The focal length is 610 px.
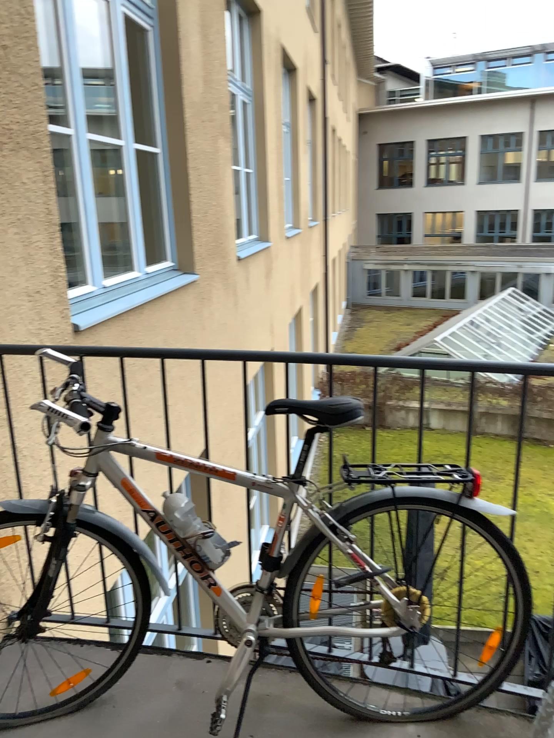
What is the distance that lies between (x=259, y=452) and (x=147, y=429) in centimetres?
191

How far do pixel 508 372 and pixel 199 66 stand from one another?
387cm

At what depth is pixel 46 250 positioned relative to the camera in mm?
2363

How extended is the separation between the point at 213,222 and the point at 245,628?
3.66 meters

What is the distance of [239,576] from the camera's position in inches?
68.6

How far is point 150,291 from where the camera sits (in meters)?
3.63

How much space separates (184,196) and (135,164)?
49cm

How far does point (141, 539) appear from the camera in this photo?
173 centimetres

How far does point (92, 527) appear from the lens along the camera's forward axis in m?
1.70

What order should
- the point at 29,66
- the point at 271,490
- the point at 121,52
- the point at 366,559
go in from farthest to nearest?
1. the point at 121,52
2. the point at 29,66
3. the point at 366,559
4. the point at 271,490

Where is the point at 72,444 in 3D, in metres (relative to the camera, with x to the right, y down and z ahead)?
(-0.80, 0.33, 2.42)

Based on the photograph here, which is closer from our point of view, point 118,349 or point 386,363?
point 386,363

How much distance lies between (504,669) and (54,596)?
142 cm

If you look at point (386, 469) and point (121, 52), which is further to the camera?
point (121, 52)

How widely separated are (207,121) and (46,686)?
3.99m

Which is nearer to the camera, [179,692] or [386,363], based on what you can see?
[386,363]

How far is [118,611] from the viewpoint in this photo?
1.97 meters

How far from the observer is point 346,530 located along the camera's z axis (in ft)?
5.98

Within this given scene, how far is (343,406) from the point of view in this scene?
5.30 feet

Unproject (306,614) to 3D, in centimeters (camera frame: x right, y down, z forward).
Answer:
(9, 75, 181)

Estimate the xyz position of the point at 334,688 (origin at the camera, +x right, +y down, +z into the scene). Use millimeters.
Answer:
(175, 973, 1818)

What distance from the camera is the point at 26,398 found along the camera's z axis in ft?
7.23

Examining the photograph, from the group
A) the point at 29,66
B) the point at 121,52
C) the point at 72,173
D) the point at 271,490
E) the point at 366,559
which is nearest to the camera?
the point at 271,490
